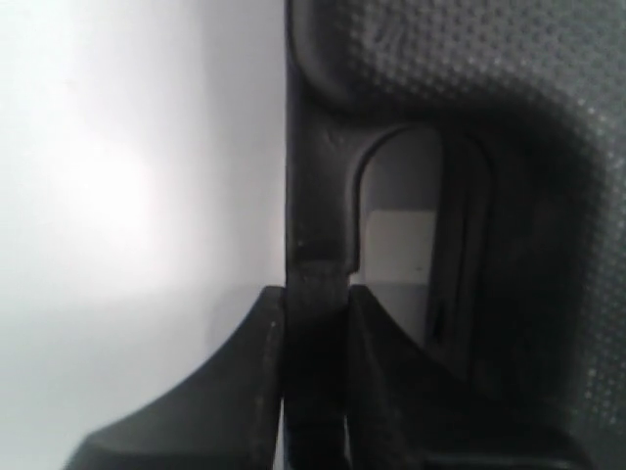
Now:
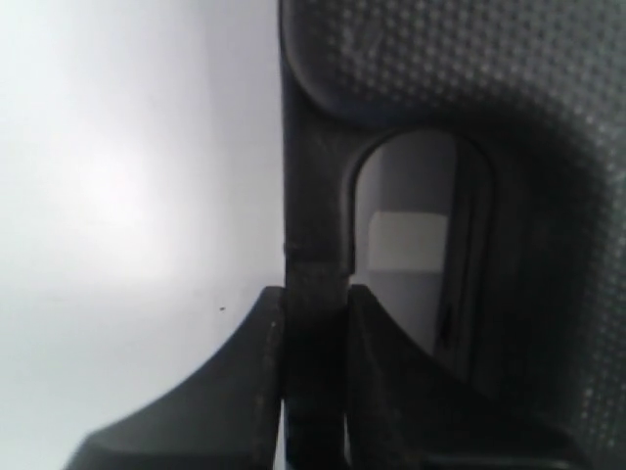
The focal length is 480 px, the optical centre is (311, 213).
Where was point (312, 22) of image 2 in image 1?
moved
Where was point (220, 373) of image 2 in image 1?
on the gripper
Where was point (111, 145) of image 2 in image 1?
out of view
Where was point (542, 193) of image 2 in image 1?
moved
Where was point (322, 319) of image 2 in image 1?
moved
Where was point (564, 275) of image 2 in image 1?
moved
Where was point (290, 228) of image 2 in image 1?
moved
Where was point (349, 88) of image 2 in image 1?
moved
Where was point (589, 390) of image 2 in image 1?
moved
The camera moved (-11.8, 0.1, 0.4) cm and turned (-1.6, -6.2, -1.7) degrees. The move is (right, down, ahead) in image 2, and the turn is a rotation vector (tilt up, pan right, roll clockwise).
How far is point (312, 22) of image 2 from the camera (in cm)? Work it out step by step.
In image 1: it moved, so can't triangulate
Depth: about 7.1 cm
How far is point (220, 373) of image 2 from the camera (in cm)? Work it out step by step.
In image 1: it moves with the camera, so can't triangulate
Depth: about 7.6 cm
